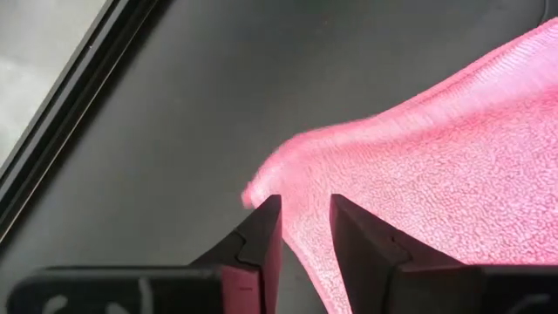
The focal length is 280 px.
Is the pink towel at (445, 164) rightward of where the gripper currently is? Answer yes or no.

Yes

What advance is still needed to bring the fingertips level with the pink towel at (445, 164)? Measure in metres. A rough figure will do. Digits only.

0.05

